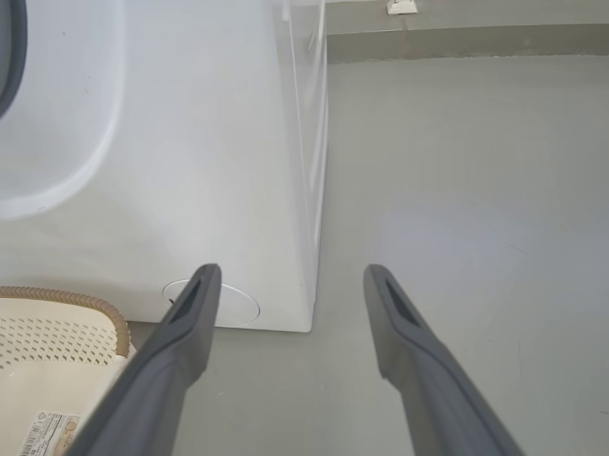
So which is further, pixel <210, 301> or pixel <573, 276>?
pixel <573, 276>

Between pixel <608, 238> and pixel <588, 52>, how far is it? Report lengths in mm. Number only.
559

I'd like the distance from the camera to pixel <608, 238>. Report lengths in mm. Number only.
509

